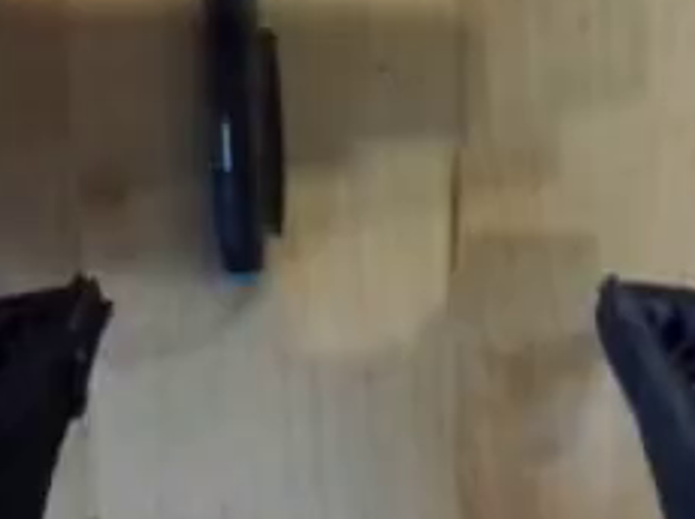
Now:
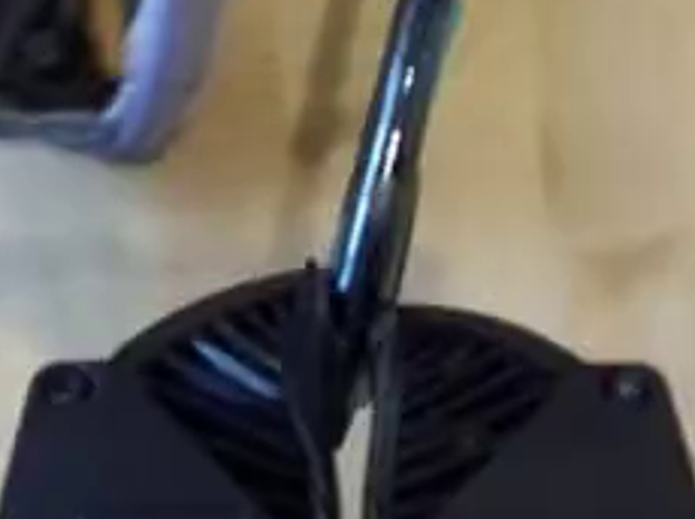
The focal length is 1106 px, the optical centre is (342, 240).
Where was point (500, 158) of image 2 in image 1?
[384, 210]
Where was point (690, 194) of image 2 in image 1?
[642, 267]
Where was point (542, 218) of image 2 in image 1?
[436, 295]
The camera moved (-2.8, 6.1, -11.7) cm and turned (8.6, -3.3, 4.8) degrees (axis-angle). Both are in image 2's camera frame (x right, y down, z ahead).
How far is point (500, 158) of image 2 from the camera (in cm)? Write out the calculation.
Same point in image 1: (384, 210)
Lens distortion: small
Corrected for the turn = (384, 210) rotated by (-8.6, 3.3, -4.8) degrees = (453, 371)
Disparity in y = 371 − 158 = 213 px
Pixels from centre = 371 − 240 = 131 px
Depth = (focal length × move down − pixels from centre × move ahead) ÷ disparity = (1106 × 6.1 − 131 × (-11.7)) ÷ 213 = (6746.6 − (-1532.7)) ÷ 213 = 8279.3 ÷ 213 = 38.9 cm
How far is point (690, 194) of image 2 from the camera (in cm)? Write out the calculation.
Same point in image 1: (642, 267)
Lens distortion: small
Corrected for the turn = (642, 267) rotated by (-8.6, 3.3, -4.8) degrees = (725, 408)
Disparity in y = 408 − 194 = 214 px
Pixels from centre = 408 − 240 = 168 px
Depth = (focal length × move down − pixels from centre × move ahead) ÷ disparity = (1106 × 6.1 − 168 × (-11.7)) ÷ 214 = (6746.6 − (-1965.6)) ÷ 214 = 8712.2 ÷ 214 = 40.7 cm
